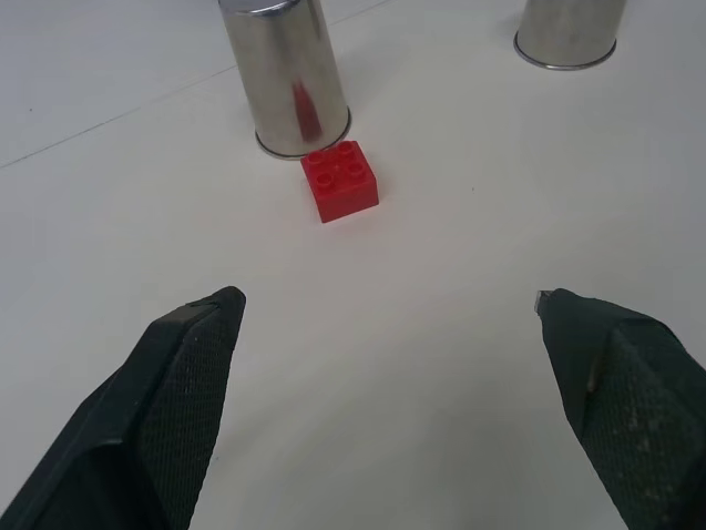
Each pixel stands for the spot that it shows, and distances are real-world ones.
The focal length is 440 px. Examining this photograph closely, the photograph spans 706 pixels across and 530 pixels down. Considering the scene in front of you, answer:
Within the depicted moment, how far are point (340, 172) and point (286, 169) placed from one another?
0.050 metres

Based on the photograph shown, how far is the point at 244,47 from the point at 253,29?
13mm

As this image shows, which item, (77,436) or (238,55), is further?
(238,55)

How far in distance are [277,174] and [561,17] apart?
0.205 m

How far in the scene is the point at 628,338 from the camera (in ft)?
0.225

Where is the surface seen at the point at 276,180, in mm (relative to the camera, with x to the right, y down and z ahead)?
(-46, -51, 264)

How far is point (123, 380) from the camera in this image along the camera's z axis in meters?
0.063

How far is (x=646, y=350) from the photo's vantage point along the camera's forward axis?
0.066m

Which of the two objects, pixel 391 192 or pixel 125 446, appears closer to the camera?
pixel 125 446

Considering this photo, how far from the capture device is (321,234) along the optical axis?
0.774 feet

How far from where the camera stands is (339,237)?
0.764 feet

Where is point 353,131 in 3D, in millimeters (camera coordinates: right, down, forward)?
(0, -85, 277)

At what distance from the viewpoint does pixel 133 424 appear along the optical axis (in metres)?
0.057

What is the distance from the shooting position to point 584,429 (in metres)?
0.080

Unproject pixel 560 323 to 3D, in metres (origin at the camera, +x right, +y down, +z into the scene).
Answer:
(0.043, 0.012, 0.089)

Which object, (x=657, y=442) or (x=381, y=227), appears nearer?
(x=657, y=442)

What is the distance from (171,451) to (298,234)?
0.588 ft

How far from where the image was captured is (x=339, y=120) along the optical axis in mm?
270

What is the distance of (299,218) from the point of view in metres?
0.245
